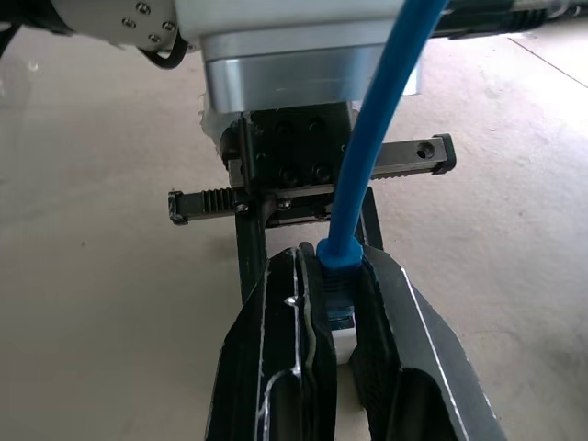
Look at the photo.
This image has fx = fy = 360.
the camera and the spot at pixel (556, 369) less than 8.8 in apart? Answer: yes
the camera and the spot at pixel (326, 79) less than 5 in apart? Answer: yes
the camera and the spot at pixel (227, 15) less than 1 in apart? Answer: no
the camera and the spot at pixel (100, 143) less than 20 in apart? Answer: yes
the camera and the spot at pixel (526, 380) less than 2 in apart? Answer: no
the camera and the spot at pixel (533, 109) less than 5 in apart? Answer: no
